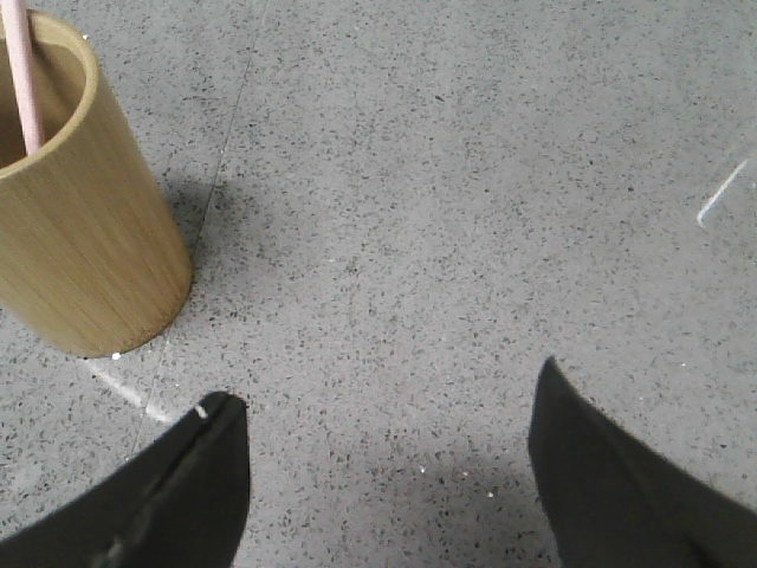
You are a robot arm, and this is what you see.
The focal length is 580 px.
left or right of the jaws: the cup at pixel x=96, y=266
left
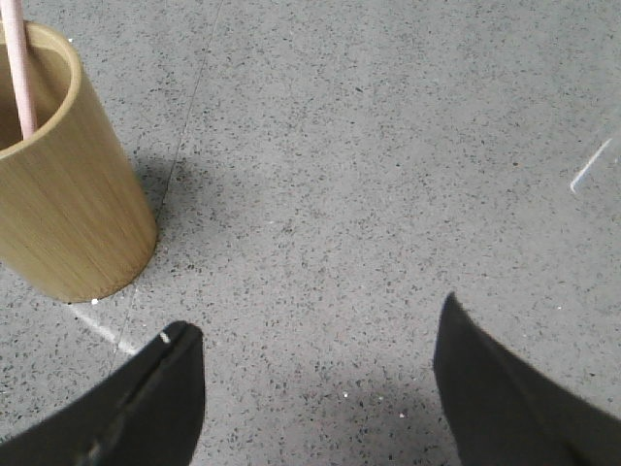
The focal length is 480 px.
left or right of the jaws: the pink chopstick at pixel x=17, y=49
left
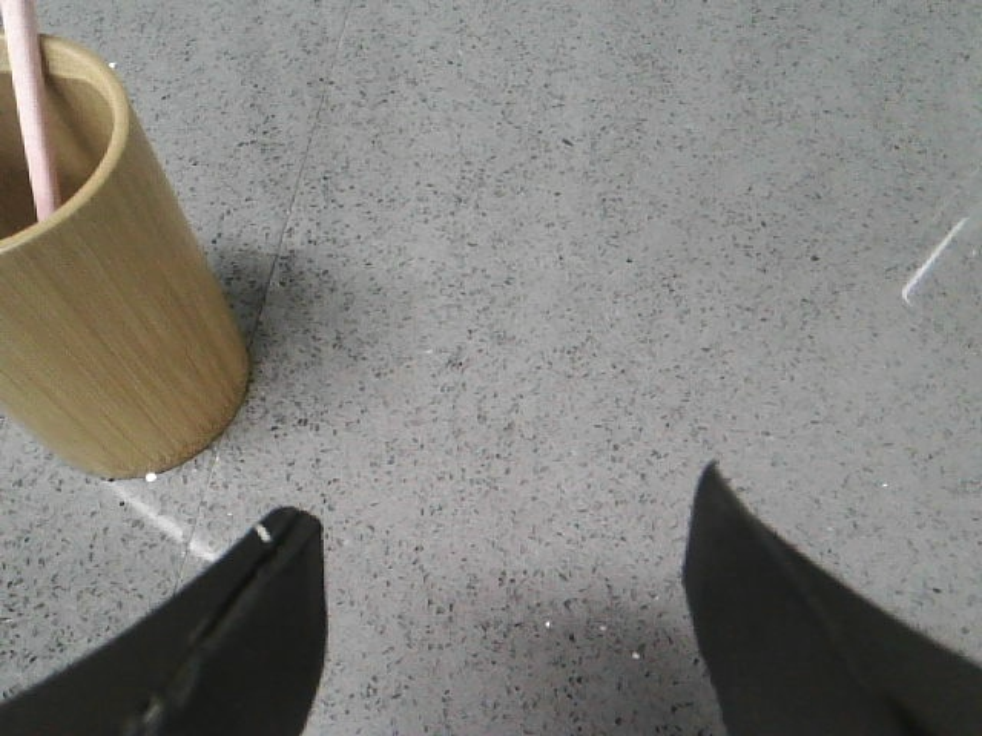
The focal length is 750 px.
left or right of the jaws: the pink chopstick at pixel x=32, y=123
left
